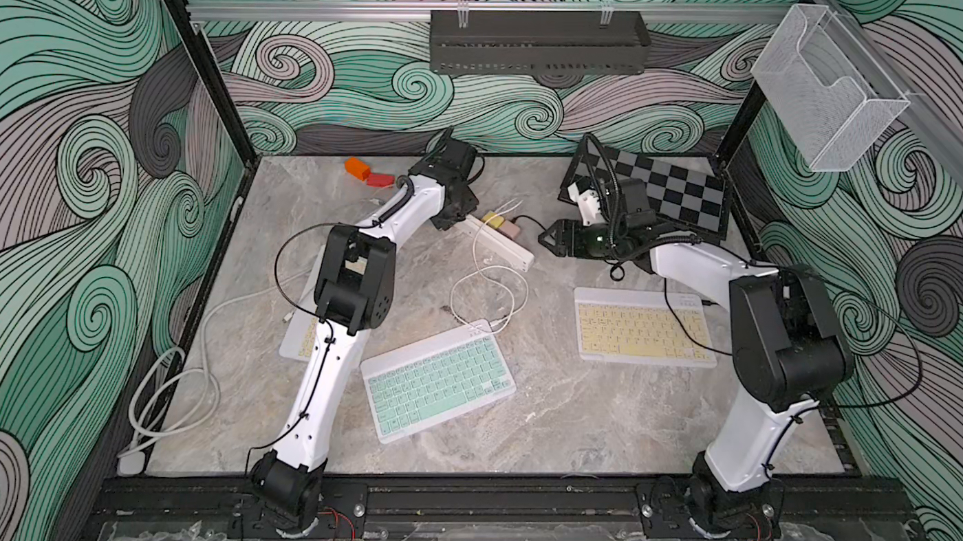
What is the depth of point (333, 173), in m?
1.209
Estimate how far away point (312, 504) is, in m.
0.672
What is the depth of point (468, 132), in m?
1.211
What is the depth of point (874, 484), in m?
0.781
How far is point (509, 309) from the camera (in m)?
0.943
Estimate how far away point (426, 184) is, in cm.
79.4
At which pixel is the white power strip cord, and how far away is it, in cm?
(131, 464), 79.4 cm
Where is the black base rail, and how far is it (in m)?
(510, 500), 0.770 m
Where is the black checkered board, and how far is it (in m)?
(690, 196), 1.109 m
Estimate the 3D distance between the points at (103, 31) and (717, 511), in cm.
113.1
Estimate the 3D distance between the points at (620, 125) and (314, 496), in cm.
98.9
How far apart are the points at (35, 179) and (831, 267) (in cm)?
128.5
